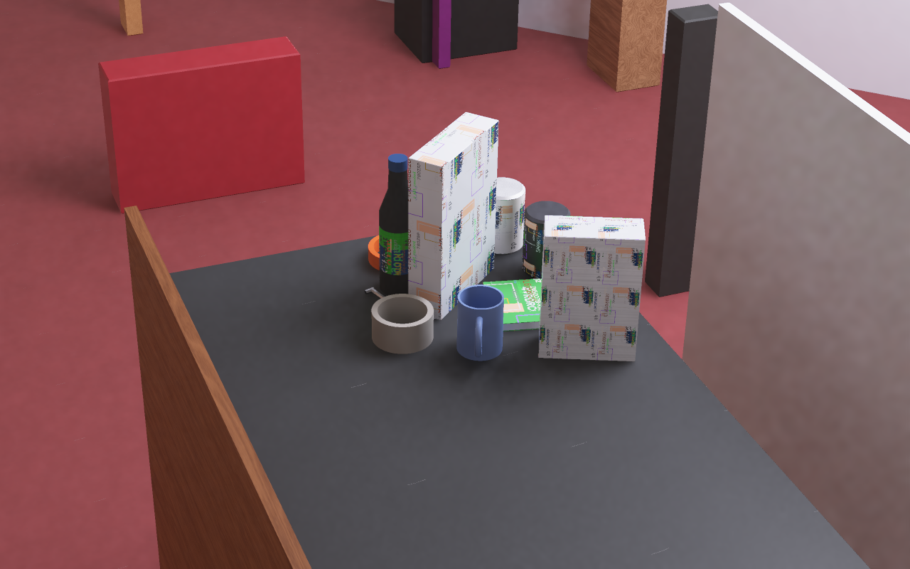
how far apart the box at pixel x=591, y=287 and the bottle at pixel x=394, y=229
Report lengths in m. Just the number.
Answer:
0.34
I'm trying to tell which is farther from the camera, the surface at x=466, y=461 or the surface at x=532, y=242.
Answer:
surface at x=532, y=242
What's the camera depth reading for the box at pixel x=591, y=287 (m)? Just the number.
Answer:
2.46
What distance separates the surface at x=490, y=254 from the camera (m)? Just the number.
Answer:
2.72
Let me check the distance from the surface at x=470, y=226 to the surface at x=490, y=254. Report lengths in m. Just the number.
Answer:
0.11
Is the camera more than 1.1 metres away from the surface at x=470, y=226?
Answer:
Yes
